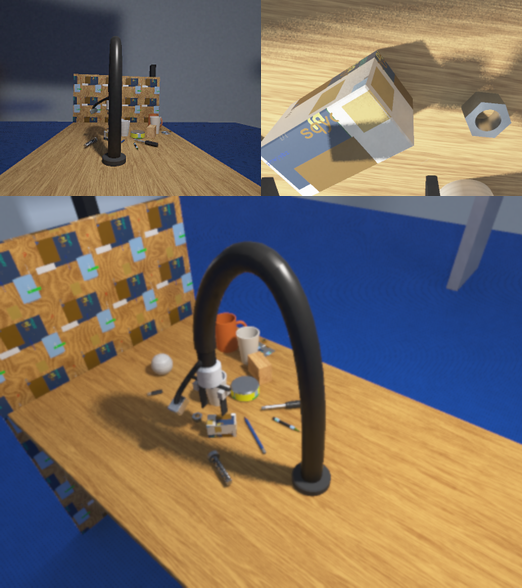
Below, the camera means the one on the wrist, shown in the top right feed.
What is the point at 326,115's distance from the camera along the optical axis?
0.392ft

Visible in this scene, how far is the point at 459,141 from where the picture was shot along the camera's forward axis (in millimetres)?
183

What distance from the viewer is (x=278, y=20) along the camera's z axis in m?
0.146

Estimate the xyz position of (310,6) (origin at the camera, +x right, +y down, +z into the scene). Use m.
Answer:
(-0.047, -0.052, 0.140)

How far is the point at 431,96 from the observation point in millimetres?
166

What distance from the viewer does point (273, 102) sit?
176 mm

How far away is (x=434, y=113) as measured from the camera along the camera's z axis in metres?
0.172

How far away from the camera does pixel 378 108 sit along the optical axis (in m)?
0.116

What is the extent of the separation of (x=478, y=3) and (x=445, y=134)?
3.65 inches

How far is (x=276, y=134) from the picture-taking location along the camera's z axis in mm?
135

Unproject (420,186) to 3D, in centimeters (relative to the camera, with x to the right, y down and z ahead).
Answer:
(2.4, 7.1, 20.8)

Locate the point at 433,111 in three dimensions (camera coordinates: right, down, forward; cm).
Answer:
(2.9, 0.9, 17.2)

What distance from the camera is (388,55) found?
0.500 feet
